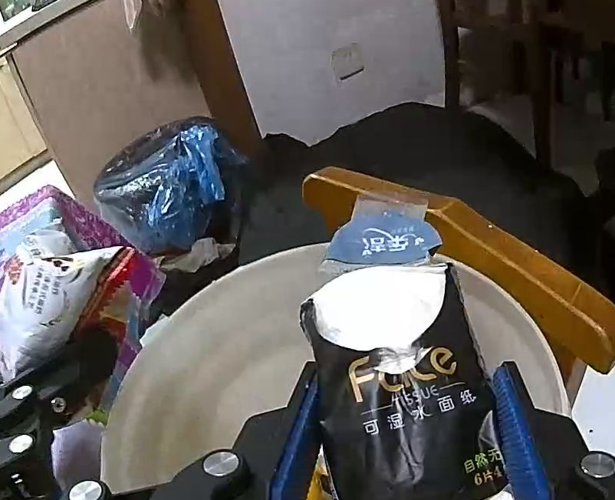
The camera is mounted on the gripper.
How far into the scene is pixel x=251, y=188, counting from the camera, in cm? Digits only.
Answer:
114.1
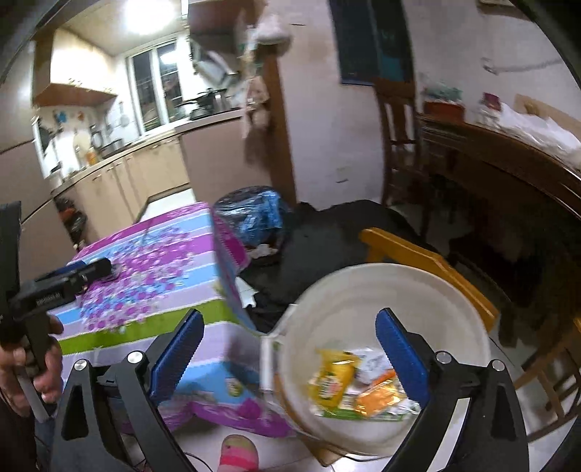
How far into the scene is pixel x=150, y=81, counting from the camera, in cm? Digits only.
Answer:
201.0
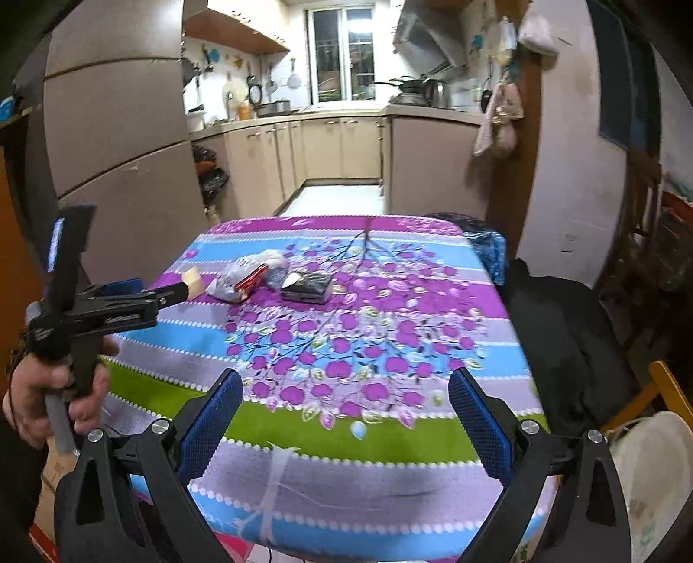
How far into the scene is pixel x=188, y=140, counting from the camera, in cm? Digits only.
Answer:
73.5
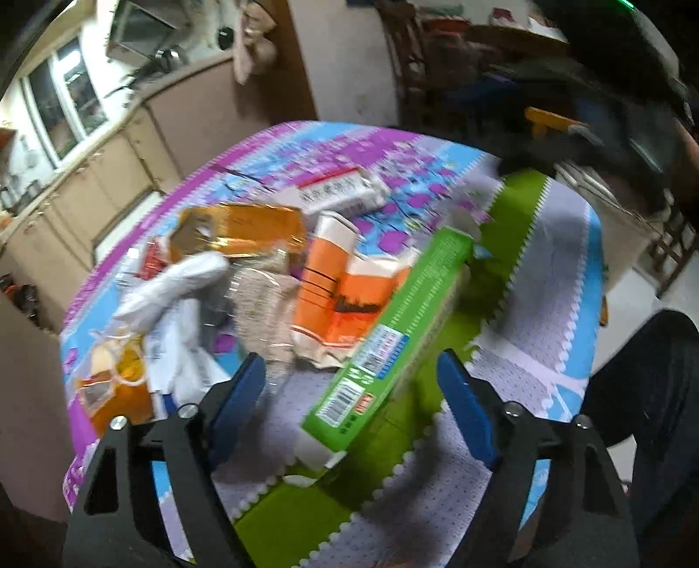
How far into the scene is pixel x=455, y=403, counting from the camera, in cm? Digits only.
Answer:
9.0
